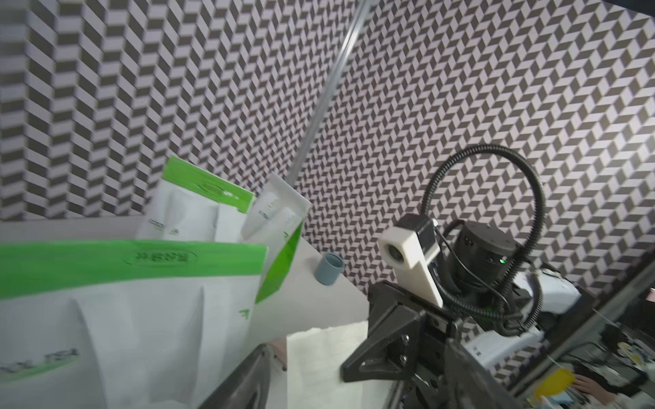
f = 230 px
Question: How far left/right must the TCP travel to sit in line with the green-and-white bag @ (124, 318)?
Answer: Left by 18.2 cm

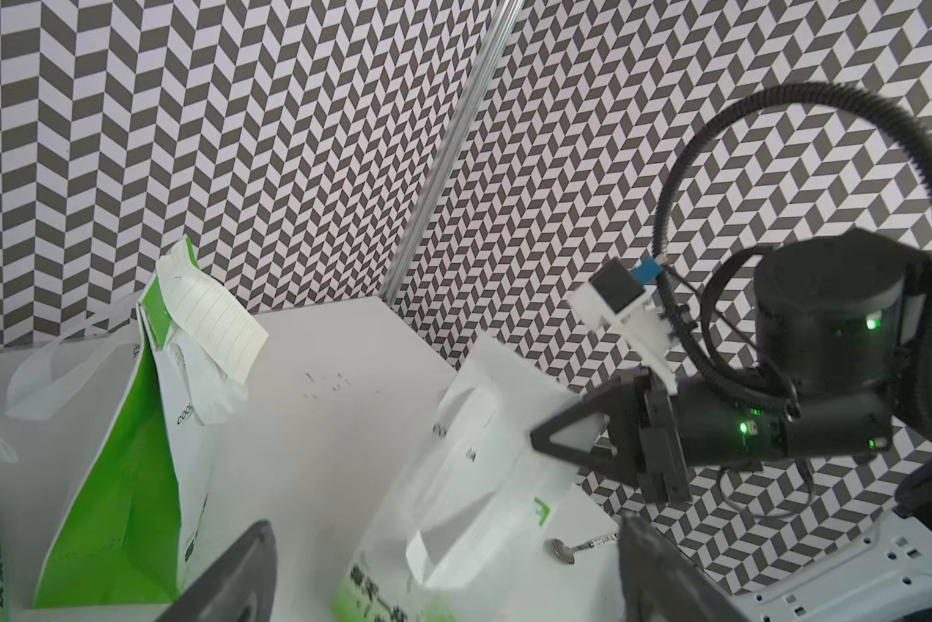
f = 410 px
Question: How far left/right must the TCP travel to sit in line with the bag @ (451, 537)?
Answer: Right by 1.6 cm

